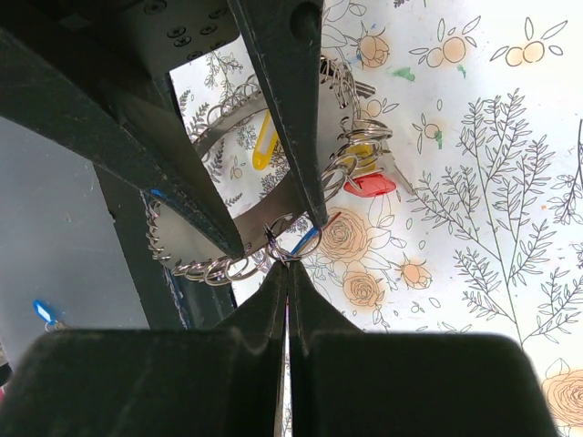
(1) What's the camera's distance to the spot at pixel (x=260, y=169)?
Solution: approximately 0.263 metres
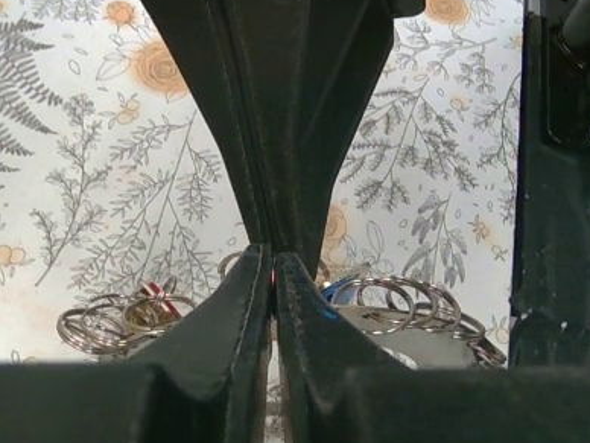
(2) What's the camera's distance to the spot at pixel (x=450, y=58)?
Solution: approximately 0.426 metres
